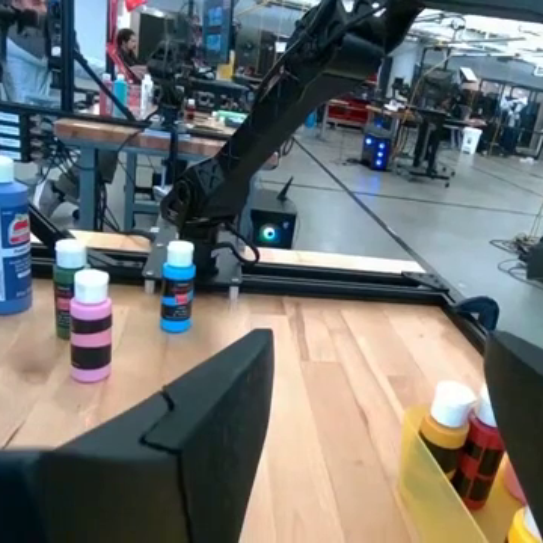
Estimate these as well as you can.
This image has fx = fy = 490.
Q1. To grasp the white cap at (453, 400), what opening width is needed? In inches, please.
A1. Approx. 1.0 in.

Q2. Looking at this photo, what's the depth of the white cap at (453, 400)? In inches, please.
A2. Approx. 13.5 in.

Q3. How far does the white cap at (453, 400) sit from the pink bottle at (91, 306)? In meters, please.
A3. Approx. 0.308 m.

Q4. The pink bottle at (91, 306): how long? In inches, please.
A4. Approx. 4.1 in.

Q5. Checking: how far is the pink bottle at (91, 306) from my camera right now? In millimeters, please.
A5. Approx. 419 mm.

